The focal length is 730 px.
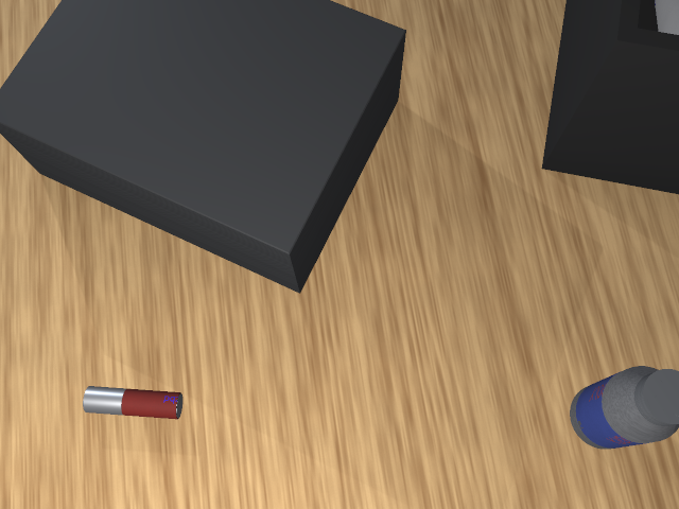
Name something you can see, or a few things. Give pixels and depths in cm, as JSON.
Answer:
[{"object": "bottle", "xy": [627, 408], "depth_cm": 41.6}, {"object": "battery", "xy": [133, 402], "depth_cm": 49.8}]

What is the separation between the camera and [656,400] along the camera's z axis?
39.6cm

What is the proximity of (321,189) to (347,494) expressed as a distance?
208mm

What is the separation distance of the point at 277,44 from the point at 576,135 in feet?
0.708

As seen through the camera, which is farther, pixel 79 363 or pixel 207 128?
pixel 79 363

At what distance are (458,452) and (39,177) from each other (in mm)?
379

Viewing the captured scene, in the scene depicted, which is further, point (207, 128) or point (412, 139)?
point (412, 139)

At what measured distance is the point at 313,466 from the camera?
0.500 meters

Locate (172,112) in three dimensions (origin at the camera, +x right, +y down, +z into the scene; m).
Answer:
(-0.110, -0.093, 0.478)

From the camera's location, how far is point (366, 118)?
494 mm

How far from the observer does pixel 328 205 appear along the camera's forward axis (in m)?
0.496

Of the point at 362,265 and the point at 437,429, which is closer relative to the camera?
the point at 437,429

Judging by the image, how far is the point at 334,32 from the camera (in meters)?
0.495

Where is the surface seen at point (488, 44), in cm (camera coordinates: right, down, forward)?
(12.3, -17.4, 60.0)

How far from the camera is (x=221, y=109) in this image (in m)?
0.478

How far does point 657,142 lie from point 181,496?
402 millimetres

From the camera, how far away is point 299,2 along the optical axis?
1.648 ft

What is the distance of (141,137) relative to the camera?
47.3 cm
